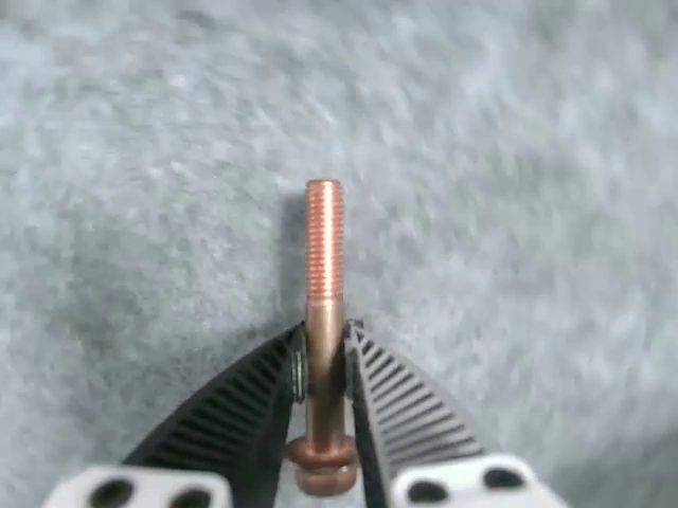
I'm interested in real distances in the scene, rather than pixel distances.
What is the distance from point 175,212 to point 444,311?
87 mm

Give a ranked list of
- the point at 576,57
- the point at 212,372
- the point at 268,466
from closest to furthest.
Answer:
the point at 268,466
the point at 576,57
the point at 212,372

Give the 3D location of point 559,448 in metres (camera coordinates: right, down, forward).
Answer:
(0.072, 0.064, 0.157)

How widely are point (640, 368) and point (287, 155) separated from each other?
12.1cm

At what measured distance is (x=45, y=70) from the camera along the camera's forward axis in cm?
13.5

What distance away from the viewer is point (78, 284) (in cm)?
16.1

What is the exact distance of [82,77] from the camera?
0.441 feet

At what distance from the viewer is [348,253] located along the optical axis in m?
0.142

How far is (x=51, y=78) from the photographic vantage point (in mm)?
136

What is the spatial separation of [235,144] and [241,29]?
0.097 feet

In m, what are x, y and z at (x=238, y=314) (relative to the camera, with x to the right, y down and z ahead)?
(-0.033, 0.020, 0.156)

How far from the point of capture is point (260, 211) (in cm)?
14.1

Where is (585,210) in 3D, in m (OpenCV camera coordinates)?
(0.065, -0.012, 0.127)

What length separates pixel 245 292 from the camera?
15.2 cm

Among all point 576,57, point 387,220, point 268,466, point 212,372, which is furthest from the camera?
point 212,372

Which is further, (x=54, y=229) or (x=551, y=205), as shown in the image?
(x=54, y=229)

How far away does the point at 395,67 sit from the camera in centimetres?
12.1

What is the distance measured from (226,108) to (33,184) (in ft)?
0.226

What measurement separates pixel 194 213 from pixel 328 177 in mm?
43

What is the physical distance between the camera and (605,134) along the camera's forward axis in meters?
0.120

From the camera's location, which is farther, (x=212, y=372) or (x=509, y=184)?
(x=212, y=372)

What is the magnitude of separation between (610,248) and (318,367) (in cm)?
8.5

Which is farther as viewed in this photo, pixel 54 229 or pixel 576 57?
pixel 54 229
